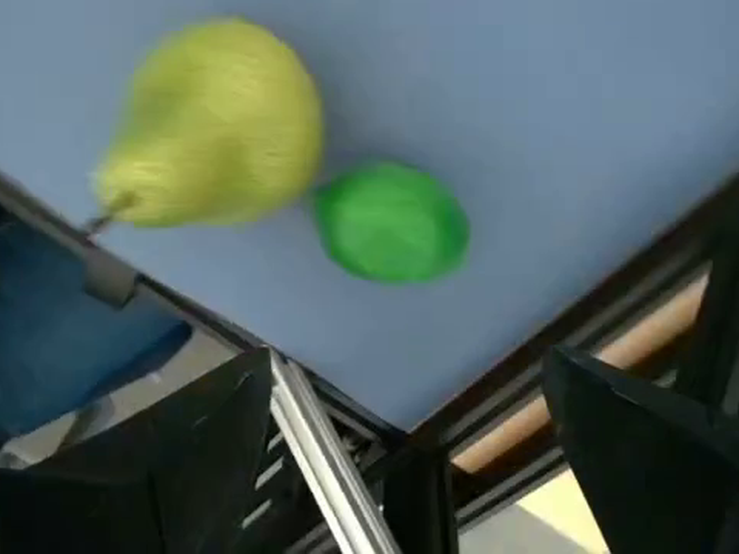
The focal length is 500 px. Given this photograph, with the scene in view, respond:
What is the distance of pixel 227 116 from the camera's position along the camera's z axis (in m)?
0.160

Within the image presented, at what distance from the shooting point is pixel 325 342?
0.278 m

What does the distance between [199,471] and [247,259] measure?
19.5cm

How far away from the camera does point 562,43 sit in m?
0.193

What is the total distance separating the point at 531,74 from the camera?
199 mm

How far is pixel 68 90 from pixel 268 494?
294mm

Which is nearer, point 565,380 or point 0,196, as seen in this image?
point 565,380

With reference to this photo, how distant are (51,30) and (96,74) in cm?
2.4

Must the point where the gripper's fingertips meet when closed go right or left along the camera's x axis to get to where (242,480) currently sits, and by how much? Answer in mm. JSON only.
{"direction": "left", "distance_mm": 30}

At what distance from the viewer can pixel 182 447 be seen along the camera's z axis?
0.209ft

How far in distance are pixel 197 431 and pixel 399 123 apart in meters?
0.174

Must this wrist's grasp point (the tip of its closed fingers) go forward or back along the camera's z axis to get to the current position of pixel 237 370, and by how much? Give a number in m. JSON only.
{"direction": "back", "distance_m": 0.019}

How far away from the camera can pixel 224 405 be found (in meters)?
0.077

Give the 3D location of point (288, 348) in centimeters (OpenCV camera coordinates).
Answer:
(-4.6, 4.1, 28.4)

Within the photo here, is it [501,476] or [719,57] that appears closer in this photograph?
[719,57]

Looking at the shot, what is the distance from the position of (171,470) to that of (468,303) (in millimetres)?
209

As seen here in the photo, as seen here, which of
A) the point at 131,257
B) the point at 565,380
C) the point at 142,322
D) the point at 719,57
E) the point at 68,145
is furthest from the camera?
the point at 142,322

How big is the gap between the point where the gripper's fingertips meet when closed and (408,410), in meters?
0.199

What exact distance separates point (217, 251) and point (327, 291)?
6.0cm

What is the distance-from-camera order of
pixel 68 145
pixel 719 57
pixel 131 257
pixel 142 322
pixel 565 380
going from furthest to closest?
pixel 142 322
pixel 131 257
pixel 68 145
pixel 719 57
pixel 565 380

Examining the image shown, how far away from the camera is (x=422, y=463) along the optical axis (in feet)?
0.945

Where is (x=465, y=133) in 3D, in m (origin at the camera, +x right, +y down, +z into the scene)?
(0.041, -0.061, 0.213)

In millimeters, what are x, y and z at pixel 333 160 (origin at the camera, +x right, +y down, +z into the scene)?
(-17, -52, 225)

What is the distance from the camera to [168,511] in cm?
6.1

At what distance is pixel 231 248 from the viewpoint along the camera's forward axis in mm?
254

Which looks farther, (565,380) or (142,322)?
(142,322)

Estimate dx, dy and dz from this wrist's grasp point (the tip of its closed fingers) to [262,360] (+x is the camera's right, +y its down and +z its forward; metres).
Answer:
(-0.029, -0.003, -0.012)
